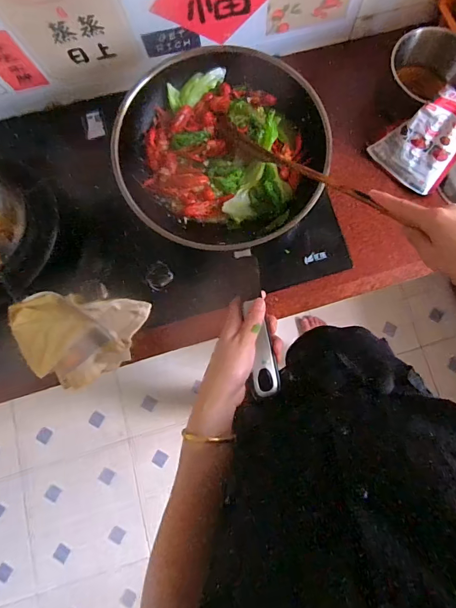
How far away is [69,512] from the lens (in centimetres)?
146.0

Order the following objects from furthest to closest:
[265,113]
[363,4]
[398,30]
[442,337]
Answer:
[442,337] → [398,30] → [363,4] → [265,113]

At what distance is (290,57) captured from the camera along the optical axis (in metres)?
0.677

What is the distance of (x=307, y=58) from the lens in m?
0.690

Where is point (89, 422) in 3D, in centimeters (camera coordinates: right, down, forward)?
(-47.3, 38.7, 147.6)

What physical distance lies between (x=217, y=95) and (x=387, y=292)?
1.072 meters

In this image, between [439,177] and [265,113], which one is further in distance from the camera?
[439,177]

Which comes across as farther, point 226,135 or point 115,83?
point 115,83

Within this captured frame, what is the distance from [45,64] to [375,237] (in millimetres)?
615

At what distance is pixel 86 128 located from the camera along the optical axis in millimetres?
669

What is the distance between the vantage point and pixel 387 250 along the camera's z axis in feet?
2.017

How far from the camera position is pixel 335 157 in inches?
26.14

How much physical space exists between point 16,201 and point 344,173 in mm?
545

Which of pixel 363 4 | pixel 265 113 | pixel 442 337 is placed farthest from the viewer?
pixel 442 337

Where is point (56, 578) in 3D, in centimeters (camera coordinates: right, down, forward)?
(-53.4, 84.7, 146.0)

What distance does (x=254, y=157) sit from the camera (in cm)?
53.7

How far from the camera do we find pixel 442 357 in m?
1.407

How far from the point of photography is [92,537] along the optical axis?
1454 mm

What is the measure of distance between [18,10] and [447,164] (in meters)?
0.698

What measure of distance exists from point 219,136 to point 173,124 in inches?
2.88

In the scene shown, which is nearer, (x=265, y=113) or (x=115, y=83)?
(x=265, y=113)

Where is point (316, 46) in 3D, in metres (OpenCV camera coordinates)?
(0.178, -0.521, 0.648)

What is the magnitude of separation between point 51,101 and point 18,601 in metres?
1.564
